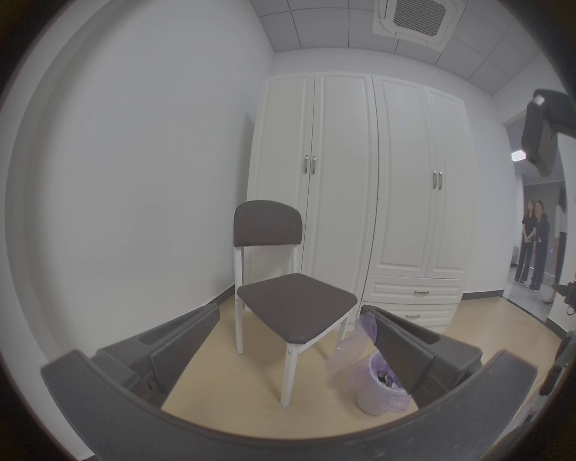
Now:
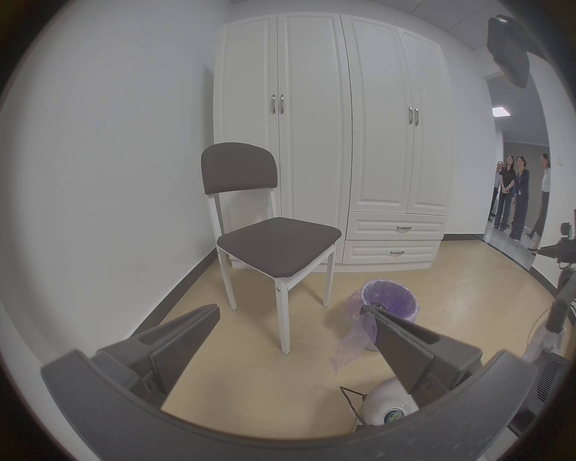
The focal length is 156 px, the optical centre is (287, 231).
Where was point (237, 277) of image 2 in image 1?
[249, 321]
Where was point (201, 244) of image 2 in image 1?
[218, 281]
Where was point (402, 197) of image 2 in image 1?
[421, 262]
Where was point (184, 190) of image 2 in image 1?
[212, 230]
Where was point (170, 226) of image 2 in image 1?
[193, 261]
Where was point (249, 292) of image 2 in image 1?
[257, 339]
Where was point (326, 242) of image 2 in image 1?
[341, 310]
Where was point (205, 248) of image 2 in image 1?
[222, 285]
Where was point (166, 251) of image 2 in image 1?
[185, 284]
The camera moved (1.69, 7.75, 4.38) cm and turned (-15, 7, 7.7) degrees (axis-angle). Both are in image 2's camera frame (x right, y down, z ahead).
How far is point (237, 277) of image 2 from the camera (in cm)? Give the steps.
Match in image 1: (249, 321)
Lens distortion: too large to triangulate
Depth: about 102.2 cm
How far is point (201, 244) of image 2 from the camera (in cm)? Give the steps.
Match in image 1: (218, 281)
Lens distortion: too large to triangulate
Depth: about 107.1 cm
